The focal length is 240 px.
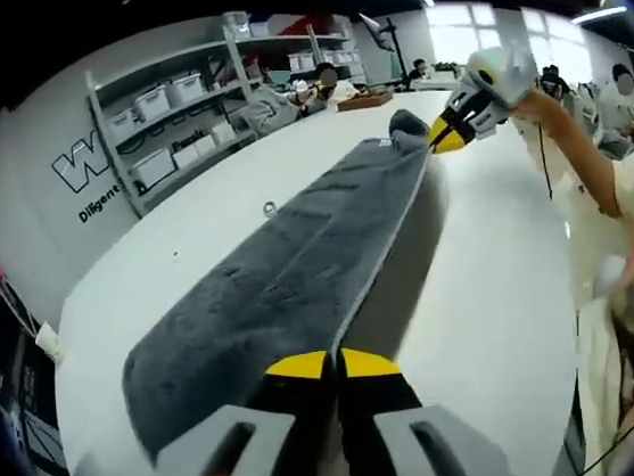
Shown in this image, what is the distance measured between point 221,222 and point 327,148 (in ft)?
1.203

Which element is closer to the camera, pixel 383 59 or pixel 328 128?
pixel 328 128

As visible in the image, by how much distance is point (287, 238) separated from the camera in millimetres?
323

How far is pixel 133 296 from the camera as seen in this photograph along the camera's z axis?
34.9cm

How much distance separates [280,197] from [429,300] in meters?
0.345

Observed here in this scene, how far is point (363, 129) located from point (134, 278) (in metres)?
0.787

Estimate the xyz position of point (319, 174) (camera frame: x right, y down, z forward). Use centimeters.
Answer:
(0.4, -13.4, 50.0)

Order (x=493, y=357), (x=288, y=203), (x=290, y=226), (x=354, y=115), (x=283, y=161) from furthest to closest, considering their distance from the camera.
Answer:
(x=354, y=115) → (x=283, y=161) → (x=288, y=203) → (x=290, y=226) → (x=493, y=357)

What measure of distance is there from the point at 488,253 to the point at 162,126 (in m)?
2.904

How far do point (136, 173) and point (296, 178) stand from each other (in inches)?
80.94

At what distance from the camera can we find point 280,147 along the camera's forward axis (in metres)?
0.849

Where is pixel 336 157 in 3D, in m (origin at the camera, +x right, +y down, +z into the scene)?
(0.045, -0.194, 0.559)

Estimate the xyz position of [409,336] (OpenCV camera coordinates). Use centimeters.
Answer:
(7.4, 7.9, 17.3)

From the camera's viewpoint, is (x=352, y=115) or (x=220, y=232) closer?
(x=220, y=232)

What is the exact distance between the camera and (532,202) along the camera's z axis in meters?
0.241

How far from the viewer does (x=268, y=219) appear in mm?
402

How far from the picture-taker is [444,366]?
0.142m

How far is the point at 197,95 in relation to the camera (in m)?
1.767

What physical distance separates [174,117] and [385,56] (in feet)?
14.010

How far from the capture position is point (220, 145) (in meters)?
2.206

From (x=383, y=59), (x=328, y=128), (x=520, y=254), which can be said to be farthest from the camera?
(x=383, y=59)

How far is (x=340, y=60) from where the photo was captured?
10.756ft

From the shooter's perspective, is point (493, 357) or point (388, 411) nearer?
point (388, 411)
